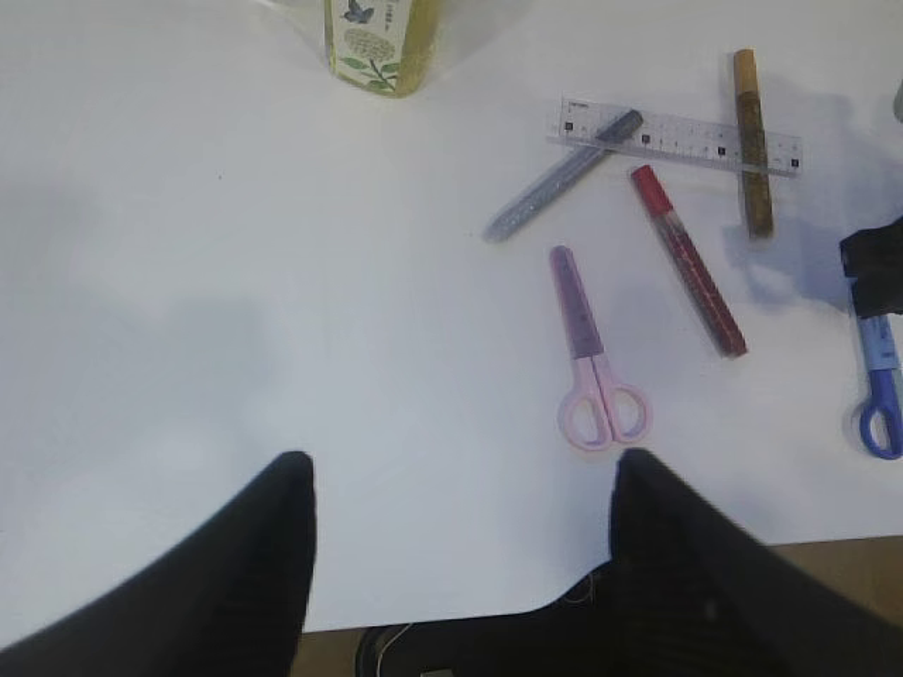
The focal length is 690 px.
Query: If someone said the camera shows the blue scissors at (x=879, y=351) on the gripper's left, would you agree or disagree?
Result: disagree
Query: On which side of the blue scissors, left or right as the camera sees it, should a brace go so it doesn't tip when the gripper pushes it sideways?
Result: right
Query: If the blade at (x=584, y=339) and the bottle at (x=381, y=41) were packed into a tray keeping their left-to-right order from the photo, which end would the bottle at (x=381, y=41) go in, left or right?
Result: left
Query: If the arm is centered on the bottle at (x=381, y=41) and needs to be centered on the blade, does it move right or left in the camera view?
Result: right
